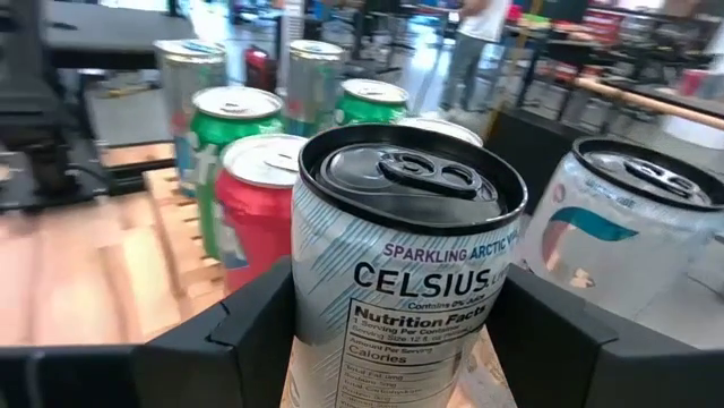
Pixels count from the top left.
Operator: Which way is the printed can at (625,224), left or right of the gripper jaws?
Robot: right
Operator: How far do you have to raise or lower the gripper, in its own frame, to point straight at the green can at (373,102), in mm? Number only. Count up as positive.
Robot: 30
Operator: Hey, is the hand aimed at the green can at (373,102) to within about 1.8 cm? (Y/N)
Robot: N
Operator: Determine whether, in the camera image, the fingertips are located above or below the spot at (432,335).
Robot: above
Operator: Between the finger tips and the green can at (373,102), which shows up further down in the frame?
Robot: the finger tips
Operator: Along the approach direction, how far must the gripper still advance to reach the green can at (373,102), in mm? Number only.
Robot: 201
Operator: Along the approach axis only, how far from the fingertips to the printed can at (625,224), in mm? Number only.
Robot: 23
